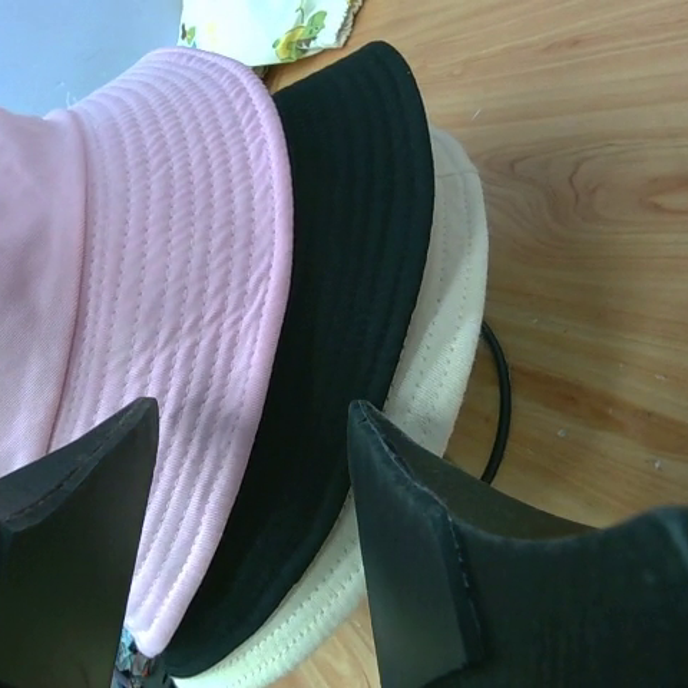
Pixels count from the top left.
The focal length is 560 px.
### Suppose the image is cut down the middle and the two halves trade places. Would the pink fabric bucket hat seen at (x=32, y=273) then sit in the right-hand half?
Yes

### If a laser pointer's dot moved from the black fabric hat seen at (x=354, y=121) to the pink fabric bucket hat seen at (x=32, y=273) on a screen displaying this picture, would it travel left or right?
Left

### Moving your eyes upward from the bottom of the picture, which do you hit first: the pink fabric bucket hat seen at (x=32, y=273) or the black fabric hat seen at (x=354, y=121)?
The pink fabric bucket hat

